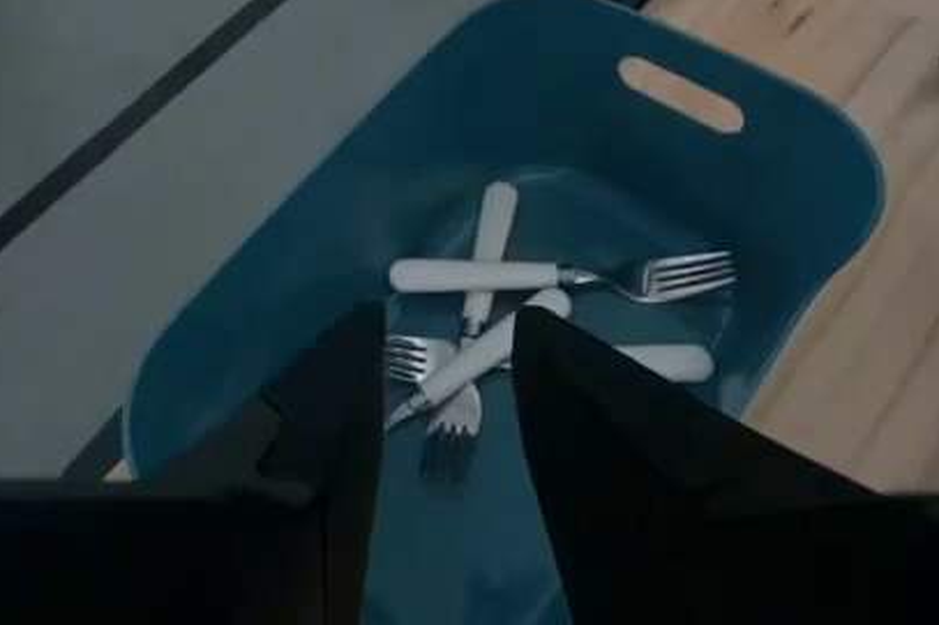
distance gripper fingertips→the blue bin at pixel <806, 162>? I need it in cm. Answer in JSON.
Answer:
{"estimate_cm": 26.1}
